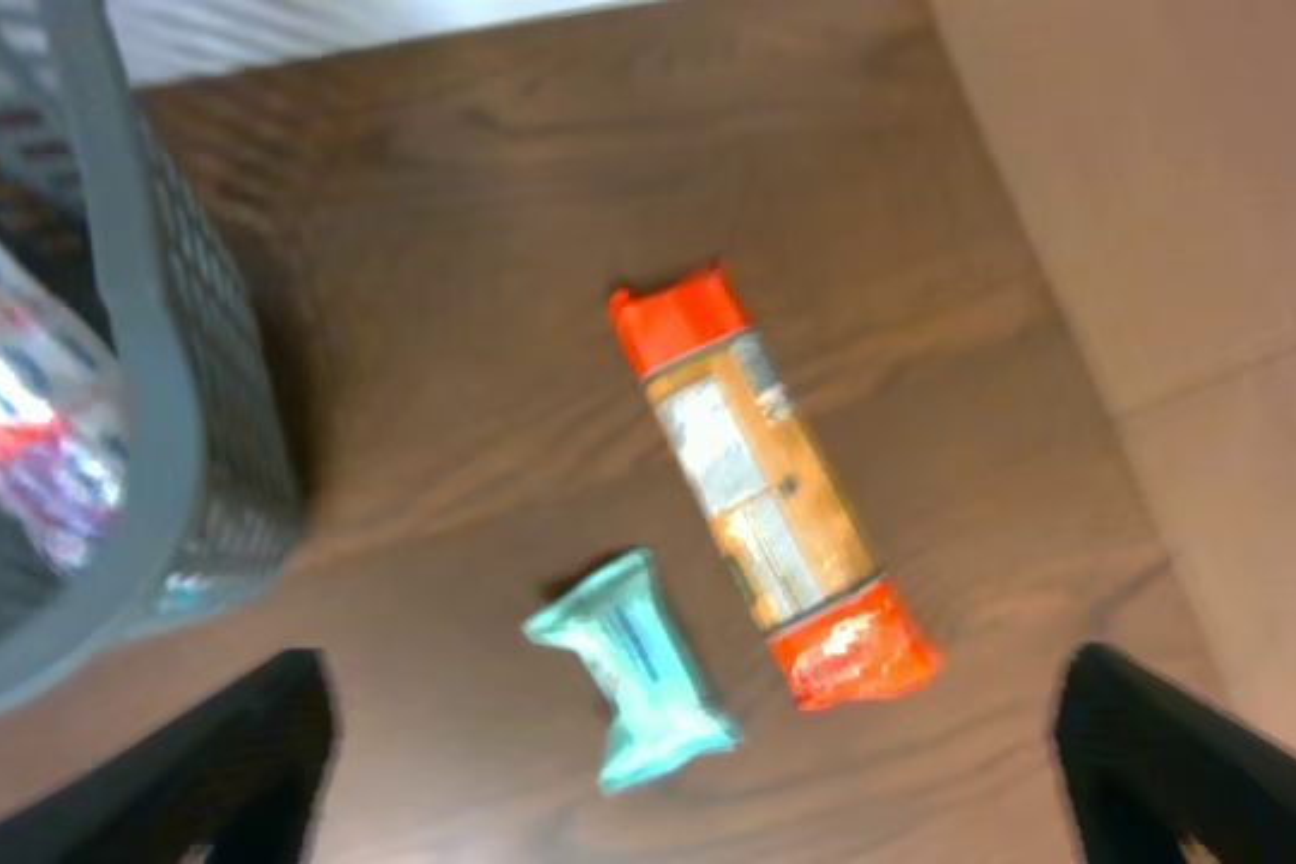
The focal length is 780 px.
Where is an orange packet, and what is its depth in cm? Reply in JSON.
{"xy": [853, 651], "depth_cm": 47.9}
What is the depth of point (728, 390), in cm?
50.7
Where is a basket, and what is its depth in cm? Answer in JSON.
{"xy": [15, 39], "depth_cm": 33.2}
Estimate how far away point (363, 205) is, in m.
0.531
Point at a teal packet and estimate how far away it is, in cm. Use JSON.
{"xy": [606, 622], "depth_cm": 45.3}
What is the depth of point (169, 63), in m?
0.521
